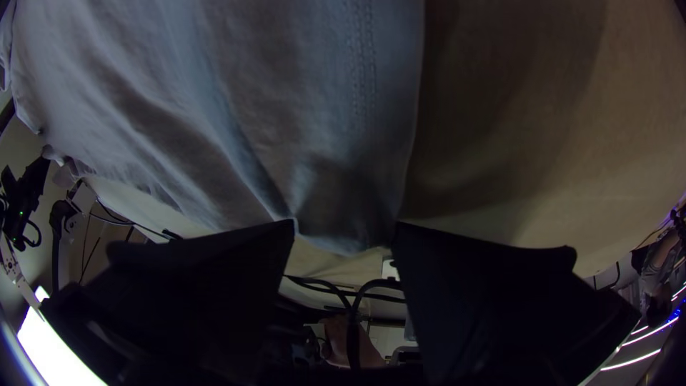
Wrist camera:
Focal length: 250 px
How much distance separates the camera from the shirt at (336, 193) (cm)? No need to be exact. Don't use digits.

Ten centimetres.

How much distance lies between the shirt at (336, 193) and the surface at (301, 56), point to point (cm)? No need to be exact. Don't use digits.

Six centimetres.

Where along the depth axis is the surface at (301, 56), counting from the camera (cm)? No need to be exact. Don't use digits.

Six centimetres.

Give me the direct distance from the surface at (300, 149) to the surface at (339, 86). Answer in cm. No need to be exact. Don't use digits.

Three centimetres.

